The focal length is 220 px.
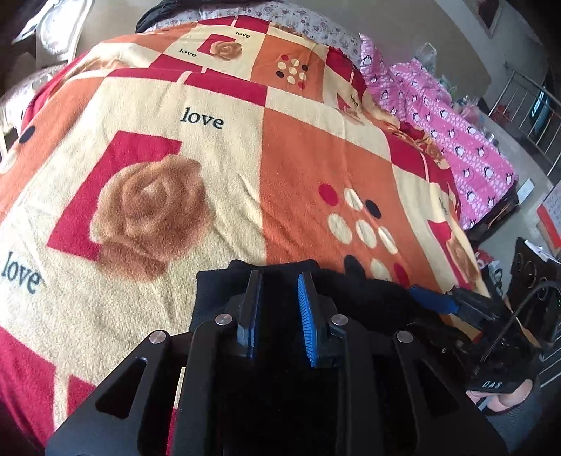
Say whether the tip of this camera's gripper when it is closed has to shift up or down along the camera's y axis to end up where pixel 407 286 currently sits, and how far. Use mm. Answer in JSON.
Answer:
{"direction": "down", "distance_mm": 31}

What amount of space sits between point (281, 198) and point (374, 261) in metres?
0.120

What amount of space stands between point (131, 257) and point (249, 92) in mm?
270

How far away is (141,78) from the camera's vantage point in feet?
0.675

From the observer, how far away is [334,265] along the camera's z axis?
18.9cm

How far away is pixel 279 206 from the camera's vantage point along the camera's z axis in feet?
0.684

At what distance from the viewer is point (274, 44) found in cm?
56.0

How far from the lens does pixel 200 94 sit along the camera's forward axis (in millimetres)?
235

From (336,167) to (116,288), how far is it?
11.34 inches

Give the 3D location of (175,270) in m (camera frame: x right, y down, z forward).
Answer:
(-0.069, 0.028, 0.131)

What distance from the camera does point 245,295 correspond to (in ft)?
0.315

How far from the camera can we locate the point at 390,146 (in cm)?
36.3

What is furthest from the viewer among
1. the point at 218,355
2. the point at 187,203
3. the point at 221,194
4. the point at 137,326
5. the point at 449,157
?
the point at 449,157

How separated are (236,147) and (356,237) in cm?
16.8

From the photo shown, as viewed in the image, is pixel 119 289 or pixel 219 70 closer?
pixel 119 289

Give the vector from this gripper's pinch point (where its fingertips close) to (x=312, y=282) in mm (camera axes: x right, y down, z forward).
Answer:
(18, -7, -22)

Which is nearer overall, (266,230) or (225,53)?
(266,230)

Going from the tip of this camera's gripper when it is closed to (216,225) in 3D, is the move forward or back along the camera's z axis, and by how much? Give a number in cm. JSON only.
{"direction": "forward", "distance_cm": 3.8}

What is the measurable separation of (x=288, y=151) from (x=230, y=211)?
124 millimetres

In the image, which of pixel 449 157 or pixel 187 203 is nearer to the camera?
pixel 187 203

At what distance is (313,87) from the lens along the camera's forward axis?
612 millimetres

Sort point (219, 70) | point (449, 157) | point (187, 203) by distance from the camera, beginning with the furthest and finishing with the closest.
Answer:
point (449, 157), point (219, 70), point (187, 203)

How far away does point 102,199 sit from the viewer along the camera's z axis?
13.6cm

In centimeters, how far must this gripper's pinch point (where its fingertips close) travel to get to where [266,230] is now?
6.5

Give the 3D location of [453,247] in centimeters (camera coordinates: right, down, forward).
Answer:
(35.9, 3.7, 33.1)

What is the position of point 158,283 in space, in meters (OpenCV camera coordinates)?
(-0.076, 0.035, 0.120)

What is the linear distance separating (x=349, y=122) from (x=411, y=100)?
3.410ft
